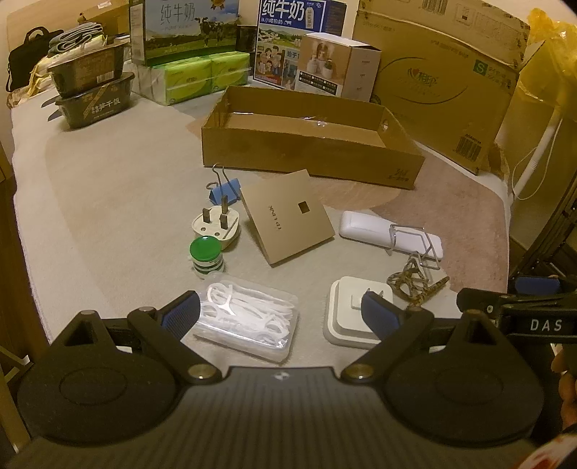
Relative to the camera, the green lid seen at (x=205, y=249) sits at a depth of 24.1cm.
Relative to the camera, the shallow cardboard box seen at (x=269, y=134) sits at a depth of 34.1cm.
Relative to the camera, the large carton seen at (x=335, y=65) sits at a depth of 46.2cm.
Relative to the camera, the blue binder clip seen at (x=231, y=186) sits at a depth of 33.1cm.
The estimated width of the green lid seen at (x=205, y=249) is 3.0cm.
